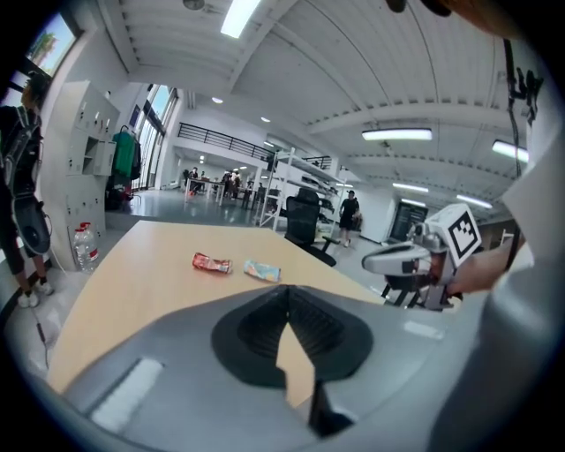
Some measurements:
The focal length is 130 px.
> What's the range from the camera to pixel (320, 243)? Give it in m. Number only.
3.55
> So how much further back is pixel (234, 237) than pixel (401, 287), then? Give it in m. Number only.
0.65
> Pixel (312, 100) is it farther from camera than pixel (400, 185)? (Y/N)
N.
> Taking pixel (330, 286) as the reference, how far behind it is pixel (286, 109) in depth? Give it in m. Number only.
1.69
